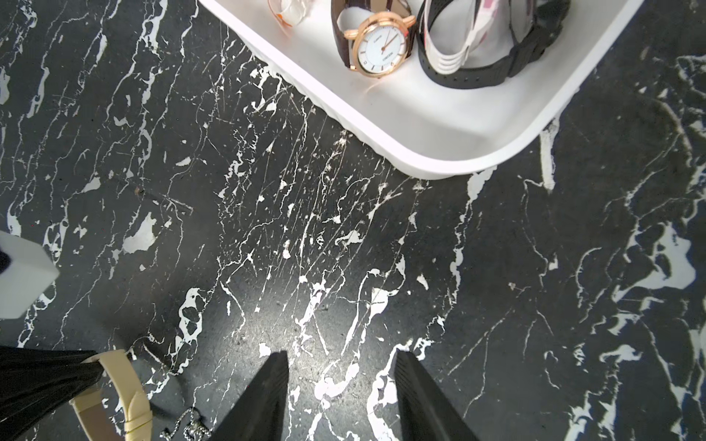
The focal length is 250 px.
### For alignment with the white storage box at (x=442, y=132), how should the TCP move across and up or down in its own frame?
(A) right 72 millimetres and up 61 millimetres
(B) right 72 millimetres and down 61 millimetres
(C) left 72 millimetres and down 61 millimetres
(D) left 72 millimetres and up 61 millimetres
(A)

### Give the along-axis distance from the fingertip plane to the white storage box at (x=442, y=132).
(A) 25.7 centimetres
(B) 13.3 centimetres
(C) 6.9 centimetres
(B)

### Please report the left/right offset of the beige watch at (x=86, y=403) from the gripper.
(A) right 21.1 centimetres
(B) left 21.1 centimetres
(B)

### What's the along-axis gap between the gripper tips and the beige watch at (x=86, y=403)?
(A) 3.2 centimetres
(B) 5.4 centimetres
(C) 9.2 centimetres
(B)

